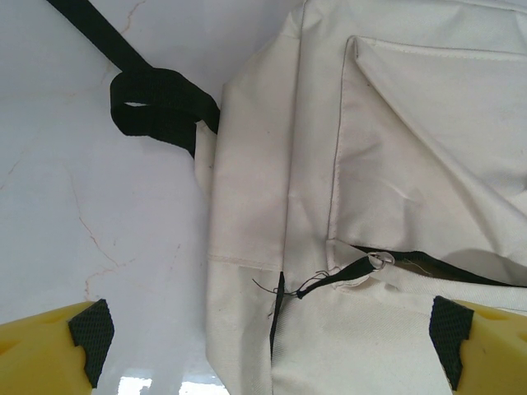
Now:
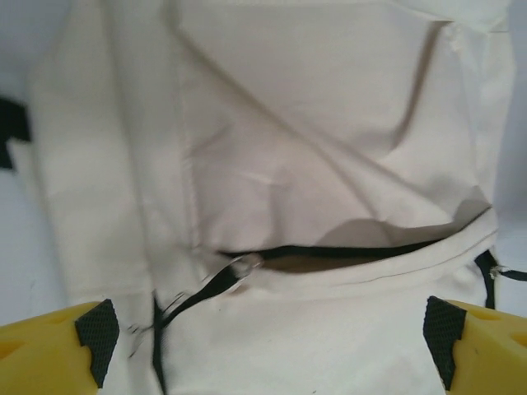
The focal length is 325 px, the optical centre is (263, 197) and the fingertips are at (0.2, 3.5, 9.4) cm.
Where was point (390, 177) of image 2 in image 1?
[519, 216]
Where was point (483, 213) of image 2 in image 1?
out of view
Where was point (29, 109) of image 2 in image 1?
[224, 108]
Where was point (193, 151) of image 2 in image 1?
[344, 159]
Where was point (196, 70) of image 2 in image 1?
[361, 95]
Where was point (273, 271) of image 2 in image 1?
[405, 270]
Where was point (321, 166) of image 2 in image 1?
[452, 194]
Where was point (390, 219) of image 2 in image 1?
[513, 256]
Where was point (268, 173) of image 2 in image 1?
[405, 189]
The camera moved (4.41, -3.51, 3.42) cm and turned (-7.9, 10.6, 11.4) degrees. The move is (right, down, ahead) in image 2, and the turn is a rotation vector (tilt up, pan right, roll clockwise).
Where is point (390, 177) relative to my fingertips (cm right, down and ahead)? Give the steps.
Same point in image 1: (519, 216)
Lens distortion: small
With the camera's turn undone = (519, 216) rotated by (7.9, -10.6, -11.4) degrees = (430, 131)
Parallax in y = 131 − 177 = -46 px
Pixels from centre = 131 − 197 = -66 px
Depth = (focal length × move down − pixels from centre × move ahead) / parallax = (325 × (-3.51) − (-66) × 3.42) / (-46) = (-1140.75 − (-225.72)) / (-46) = -915.03 / (-46) = 19.9 cm
Right of the camera = (x − centre x) × depth / focal length = (390 − 263) × 19.9 / 325 = 7.8 cm
Down from the camera = (y − centre y) × depth / focal length = (177 − 197) × 19.9 / 325 = -1.2 cm
Offset = (right, down, depth) − fingertips = (7.8, -1.2, 19.9) − (0.2, 3.5, 9.4) = (7.6, -4.7, 10.5) cm
If I closed now, would that point be between the fingertips? no
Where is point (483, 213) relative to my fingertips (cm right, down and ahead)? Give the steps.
Same point in image 1: out of view, so can't triangulate
Depth by eye ≈ 24.3 cm
Right of the camera ≈ 16.7 cm
Down from the camera ≈ 1.3 cm
Offset = (right, down, depth) − fingertips = (16.7, 1.3, 24.3) − (0.2, 3.5, 9.4) = (16.5, -2.2, 14.9) cm
If I closed now, would that point be between the fingertips? no
